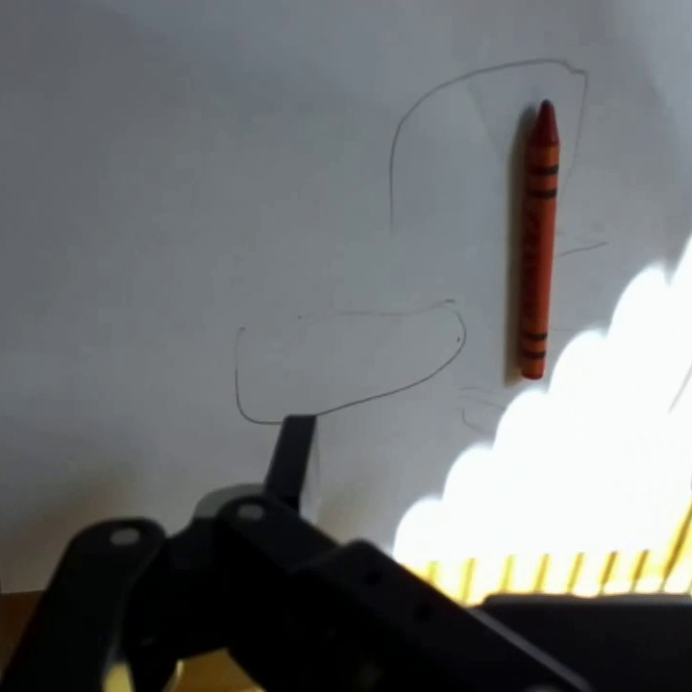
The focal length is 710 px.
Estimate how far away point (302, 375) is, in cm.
20.8
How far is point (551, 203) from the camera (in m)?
0.197
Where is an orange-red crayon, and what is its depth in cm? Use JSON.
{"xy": [543, 140], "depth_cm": 18.9}
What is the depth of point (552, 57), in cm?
18.2
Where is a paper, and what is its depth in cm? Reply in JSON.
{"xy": [202, 234], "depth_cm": 18.2}
